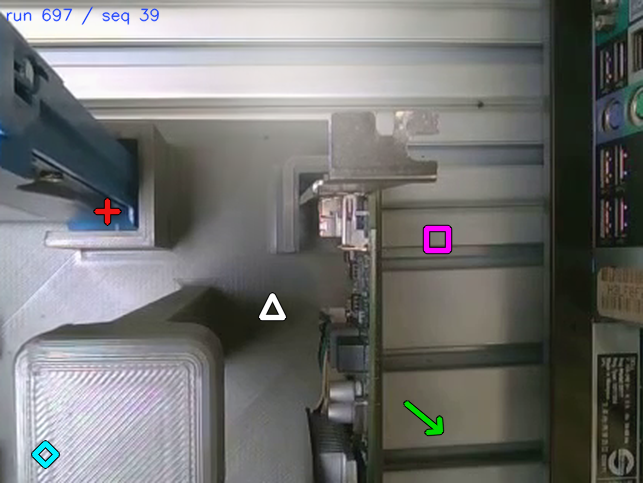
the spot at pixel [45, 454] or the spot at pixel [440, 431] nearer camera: The spot at pixel [45, 454].
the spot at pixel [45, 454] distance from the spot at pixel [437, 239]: 0.182 m.
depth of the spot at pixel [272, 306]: 0.226 m.
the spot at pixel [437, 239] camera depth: 0.239 m.
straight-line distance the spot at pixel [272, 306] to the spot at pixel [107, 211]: 0.074 m.
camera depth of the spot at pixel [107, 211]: 0.178 m.
